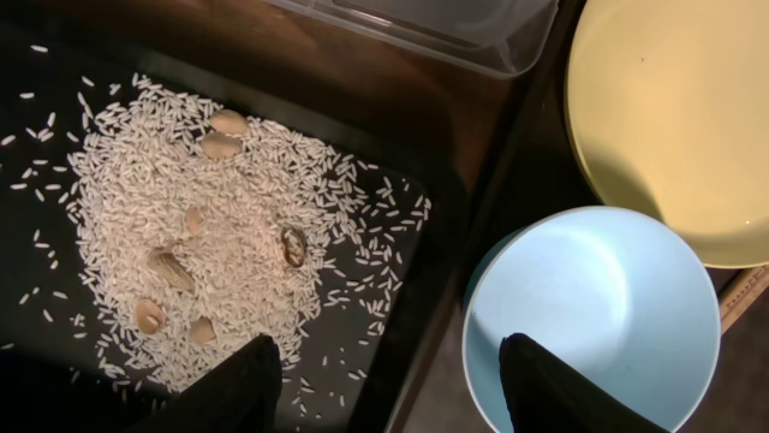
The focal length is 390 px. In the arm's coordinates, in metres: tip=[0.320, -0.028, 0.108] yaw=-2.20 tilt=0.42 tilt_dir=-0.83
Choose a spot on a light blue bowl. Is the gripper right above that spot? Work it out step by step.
Light blue bowl: pixel (591, 282)
Going straight down, the gripper lands at: (366, 269)
Error right in the image: about 0.126 m
Error up in the image: about -0.007 m
Image right, in the arm's axes = (cos(yaw), sin(yaw)) = (cos(-2.20), sin(-2.20)) = (-0.589, -0.808)
Image up, in the arm's axes = (-sin(yaw), cos(yaw)) = (0.808, -0.589)
Move = error right * image right + error up * image up = 0.126 * (-0.589, -0.808) + (-0.007) * (0.808, -0.589) = (-0.080, -0.098) m
New position = tip + move = (0.320, -0.028) + (-0.080, -0.098) = (0.240, -0.126) m
Length of the move = sqrt((-0.080)^2 + (-0.098)^2) = 0.127 m
Lined up (within 0.02 m)? 0.127 >= 0.02, so no
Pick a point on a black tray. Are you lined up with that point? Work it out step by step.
Black tray: pixel (36, 365)
Going straight down, the gripper lands at: (366, 269)
Error right in the image: about -0.171 m
Error up in the image: about -0.051 m
Image right, in the arm's axes = (cos(yaw), sin(yaw)) = (cos(-2.20), sin(-2.20)) = (-0.589, -0.808)
Image up, in the arm's axes = (-sin(yaw), cos(yaw)) = (0.808, -0.589)
Move = error right * image right + error up * image up = -0.171 * (-0.589, -0.808) + (-0.051) * (0.808, -0.589) = (0.060, 0.168) m
New position = tip + move = (0.320, -0.028) + (0.060, 0.168) = (0.380, 0.140) m
Length of the move = sqrt(0.060^2 + 0.168^2) = 0.178 m
Lined up (within 0.02 m)? 0.178 >= 0.02, so no
